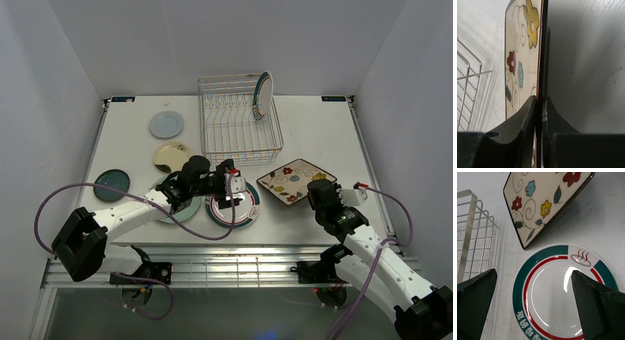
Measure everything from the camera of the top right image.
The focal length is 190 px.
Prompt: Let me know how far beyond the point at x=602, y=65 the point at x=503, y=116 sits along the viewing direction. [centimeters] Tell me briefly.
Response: Around 14.8 cm, I think.

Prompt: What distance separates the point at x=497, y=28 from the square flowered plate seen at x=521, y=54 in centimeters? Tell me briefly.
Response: Straight line: 16.4 cm.

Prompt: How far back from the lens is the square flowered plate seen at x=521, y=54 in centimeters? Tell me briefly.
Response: The square flowered plate seen at x=521, y=54 sits about 19.6 cm away.

